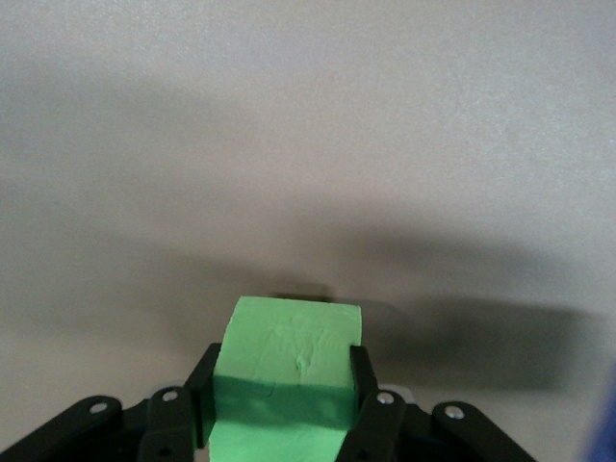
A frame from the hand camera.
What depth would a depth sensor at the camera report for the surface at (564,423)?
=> 236 mm
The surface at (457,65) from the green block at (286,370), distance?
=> 155 mm
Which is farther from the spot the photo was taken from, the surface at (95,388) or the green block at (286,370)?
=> the surface at (95,388)
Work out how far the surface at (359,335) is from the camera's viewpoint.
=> 160 mm
